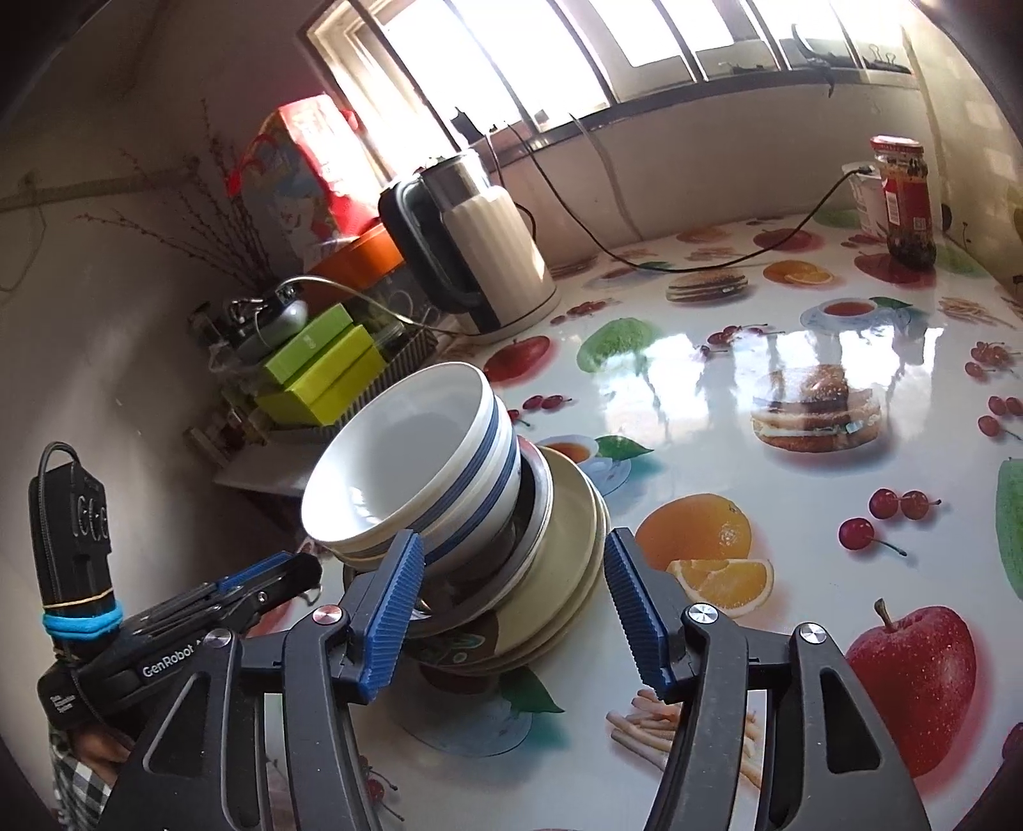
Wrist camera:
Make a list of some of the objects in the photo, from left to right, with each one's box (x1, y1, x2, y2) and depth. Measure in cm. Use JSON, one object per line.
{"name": "green box", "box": [256, 325, 377, 424], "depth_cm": 50.5}
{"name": "green box", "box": [257, 346, 386, 426], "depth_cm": 55.0}
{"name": "green box", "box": [260, 304, 353, 388], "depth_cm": 47.7}
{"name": "white bowl with blue stripes", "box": [302, 362, 521, 576], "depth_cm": 19.6}
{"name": "orange container", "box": [303, 223, 403, 316], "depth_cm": 54.8}
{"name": "electric kettle", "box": [379, 150, 559, 343], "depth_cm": 40.7}
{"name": "cream plate", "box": [404, 447, 603, 669], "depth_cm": 18.1}
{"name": "cream plate", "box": [453, 488, 611, 676], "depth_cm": 16.1}

